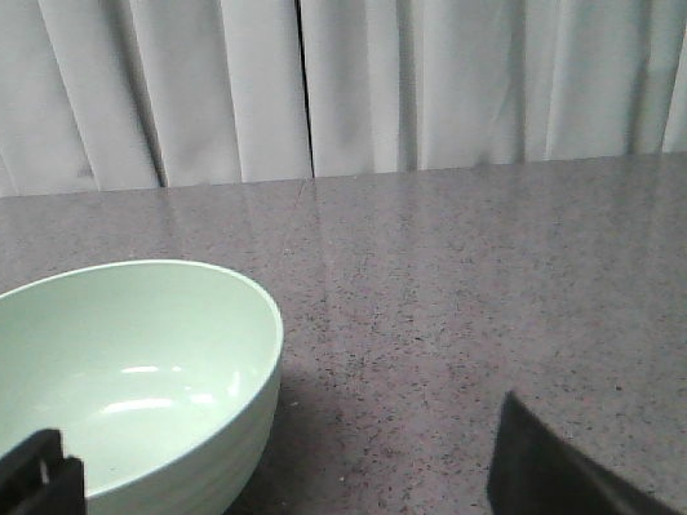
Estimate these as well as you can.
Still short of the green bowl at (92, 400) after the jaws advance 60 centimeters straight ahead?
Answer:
no
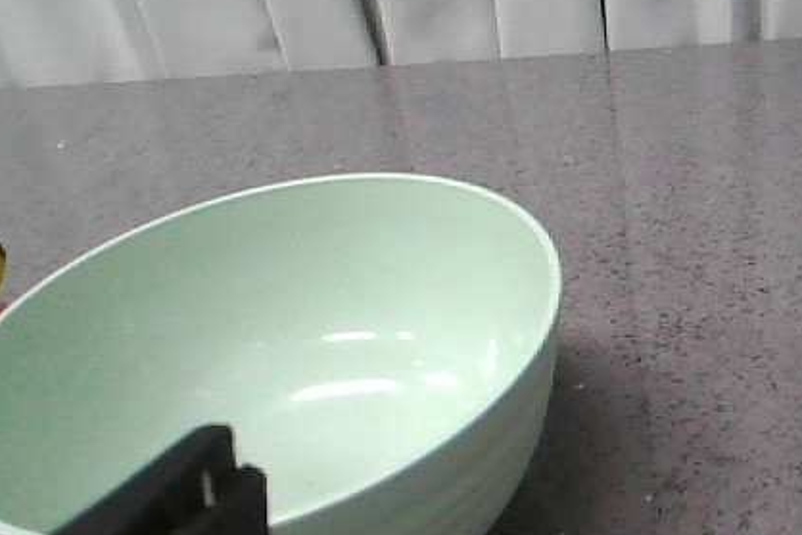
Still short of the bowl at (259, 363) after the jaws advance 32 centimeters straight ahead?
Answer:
no
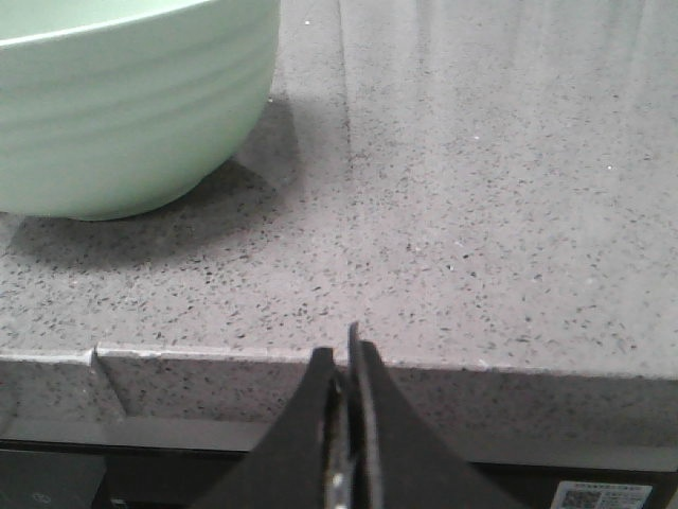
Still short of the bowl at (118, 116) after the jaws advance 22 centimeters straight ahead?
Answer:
no
